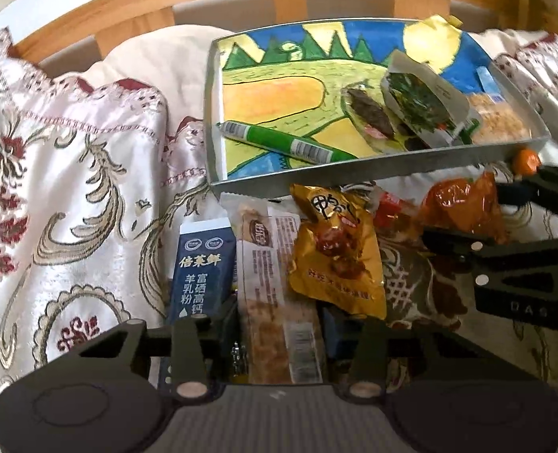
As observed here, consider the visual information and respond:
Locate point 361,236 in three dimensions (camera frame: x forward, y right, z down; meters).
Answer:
(0.182, 0.052, 0.006)

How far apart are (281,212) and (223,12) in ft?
1.122

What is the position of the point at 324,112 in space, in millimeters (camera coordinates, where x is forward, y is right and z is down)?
(283, 46, -115)

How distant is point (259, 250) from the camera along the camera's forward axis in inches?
6.12

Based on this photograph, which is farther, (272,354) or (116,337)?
(272,354)

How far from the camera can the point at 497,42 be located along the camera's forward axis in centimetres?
30.3

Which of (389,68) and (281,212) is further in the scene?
(389,68)

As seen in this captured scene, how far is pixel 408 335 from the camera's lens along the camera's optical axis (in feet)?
0.283

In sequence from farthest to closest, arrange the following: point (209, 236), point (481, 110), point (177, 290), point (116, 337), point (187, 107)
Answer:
point (187, 107) → point (481, 110) → point (209, 236) → point (177, 290) → point (116, 337)

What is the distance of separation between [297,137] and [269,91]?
10.0 centimetres

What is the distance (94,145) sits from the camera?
22.3 centimetres

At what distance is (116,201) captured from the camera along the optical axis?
0.198 metres

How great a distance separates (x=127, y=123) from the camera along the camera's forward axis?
245 mm

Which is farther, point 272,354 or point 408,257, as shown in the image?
point 408,257

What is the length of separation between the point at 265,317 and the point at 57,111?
30.7 centimetres

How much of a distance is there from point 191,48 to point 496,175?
37.9 cm

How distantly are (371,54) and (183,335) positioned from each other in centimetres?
38.8

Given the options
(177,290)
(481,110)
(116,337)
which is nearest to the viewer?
(116,337)

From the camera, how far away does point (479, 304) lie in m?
0.115

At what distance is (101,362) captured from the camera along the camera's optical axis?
0.062 m

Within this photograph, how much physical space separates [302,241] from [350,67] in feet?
0.880

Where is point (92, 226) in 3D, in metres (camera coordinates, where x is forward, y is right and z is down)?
(0.177, -0.130, -0.001)

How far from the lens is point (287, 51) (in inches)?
13.23
